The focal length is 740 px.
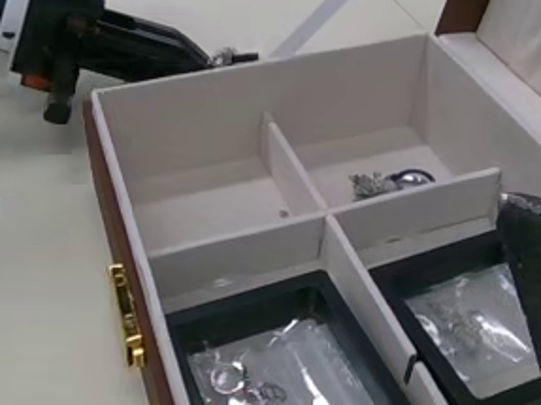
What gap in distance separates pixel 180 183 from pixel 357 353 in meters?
0.121

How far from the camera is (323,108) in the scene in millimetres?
350

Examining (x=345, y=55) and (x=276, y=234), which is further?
(x=345, y=55)

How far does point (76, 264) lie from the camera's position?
31.5 cm

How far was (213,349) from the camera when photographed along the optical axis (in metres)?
0.271

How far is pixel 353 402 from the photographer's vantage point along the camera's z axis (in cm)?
26.0

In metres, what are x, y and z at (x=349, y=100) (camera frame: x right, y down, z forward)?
(0.037, -0.048, 0.352)

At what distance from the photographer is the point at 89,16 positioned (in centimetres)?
34.7

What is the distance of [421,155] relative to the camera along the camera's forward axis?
0.362 metres

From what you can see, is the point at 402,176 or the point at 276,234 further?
the point at 402,176

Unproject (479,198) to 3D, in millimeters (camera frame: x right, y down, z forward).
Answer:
(87, -2, 320)

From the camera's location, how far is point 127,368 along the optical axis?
0.920ft

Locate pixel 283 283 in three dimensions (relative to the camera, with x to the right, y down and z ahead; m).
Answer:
(0.004, 0.030, 0.280)

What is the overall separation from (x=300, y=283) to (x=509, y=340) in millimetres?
77

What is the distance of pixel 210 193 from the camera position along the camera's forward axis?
1.120ft

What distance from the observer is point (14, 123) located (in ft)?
1.255

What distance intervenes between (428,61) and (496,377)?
155 millimetres

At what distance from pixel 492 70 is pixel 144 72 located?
169 millimetres

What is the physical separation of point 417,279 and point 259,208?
8.1 centimetres

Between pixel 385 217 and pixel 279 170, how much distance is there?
0.055 meters
